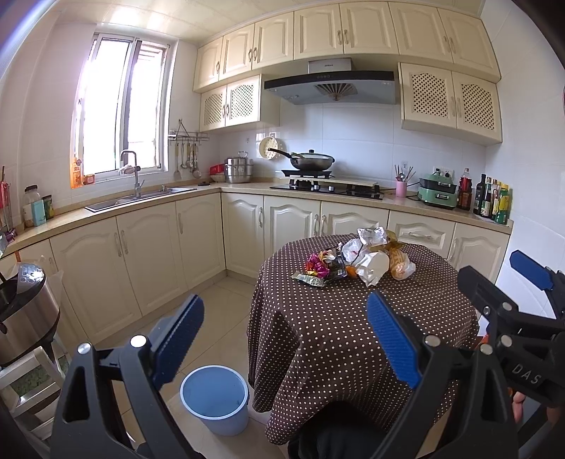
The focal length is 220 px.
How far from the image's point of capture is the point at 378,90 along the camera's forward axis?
1110 millimetres

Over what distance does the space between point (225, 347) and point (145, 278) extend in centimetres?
64.7

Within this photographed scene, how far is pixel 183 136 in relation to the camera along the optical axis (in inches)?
69.78

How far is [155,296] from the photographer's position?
1.22 metres

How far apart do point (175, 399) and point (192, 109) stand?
7.628 feet

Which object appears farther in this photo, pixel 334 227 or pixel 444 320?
pixel 334 227

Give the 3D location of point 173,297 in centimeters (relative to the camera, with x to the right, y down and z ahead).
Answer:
(-78.7, 43.1, 135.6)

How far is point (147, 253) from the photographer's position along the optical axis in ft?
3.72

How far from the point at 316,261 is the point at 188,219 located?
116.9cm

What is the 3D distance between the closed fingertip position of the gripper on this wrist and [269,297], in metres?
0.32

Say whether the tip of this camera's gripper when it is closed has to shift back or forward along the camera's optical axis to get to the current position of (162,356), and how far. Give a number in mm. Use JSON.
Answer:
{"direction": "back", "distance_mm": 61}

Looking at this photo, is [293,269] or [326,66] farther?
[326,66]

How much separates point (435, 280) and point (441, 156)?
1.35 meters

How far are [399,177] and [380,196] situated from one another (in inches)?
10.63

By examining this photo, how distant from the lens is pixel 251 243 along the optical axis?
1.62 m

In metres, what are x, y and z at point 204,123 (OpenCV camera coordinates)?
(-0.804, -1.136, 1.869)

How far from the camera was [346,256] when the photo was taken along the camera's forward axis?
52.4 cm

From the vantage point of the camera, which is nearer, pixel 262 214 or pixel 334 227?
pixel 334 227

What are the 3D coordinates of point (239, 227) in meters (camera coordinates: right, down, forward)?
(-0.341, -0.068, 1.634)

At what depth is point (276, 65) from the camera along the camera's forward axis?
1.28m

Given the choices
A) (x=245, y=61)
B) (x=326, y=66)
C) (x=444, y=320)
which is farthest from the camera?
(x=245, y=61)

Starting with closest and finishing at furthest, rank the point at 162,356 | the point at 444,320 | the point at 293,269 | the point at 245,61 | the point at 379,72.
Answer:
the point at 162,356 < the point at 444,320 < the point at 293,269 < the point at 379,72 < the point at 245,61

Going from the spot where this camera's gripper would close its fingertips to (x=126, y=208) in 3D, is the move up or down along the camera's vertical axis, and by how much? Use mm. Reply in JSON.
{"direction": "up", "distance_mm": 187}

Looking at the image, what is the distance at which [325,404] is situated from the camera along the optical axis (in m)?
0.30

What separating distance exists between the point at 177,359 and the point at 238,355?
1157mm

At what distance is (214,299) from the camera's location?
1.53 meters

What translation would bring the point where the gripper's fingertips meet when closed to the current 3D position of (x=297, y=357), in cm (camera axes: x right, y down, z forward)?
(2.3, 17.5, 20.5)
